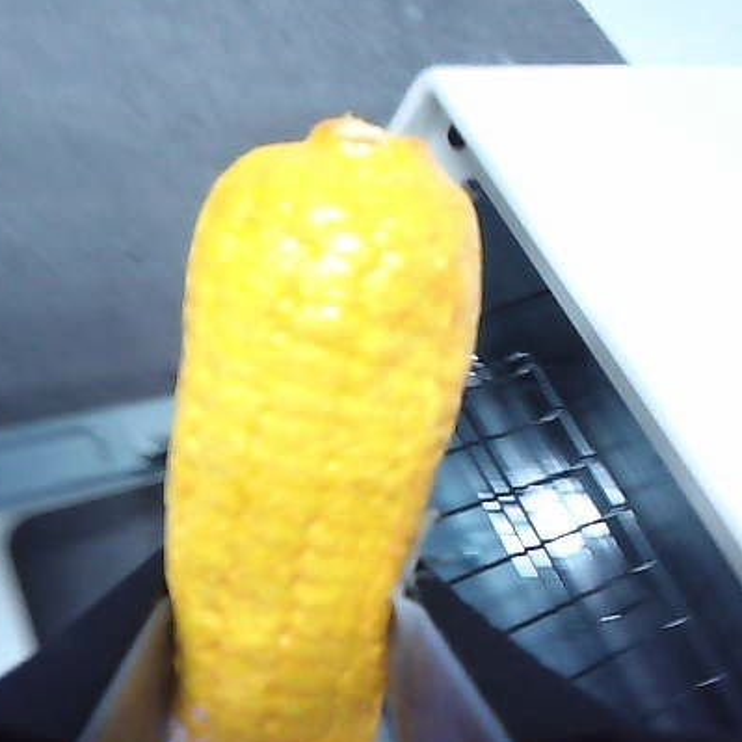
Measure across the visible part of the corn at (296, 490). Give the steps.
Physical size ≈ 3.4 cm
Edge pixels: (167, 477), (425, 504)
Size in the image = √((425 − 167)² + (504 − 477)²) = 259 px
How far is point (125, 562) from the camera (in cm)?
34.0
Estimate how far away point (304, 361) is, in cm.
9.4
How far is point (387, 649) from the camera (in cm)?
11.7
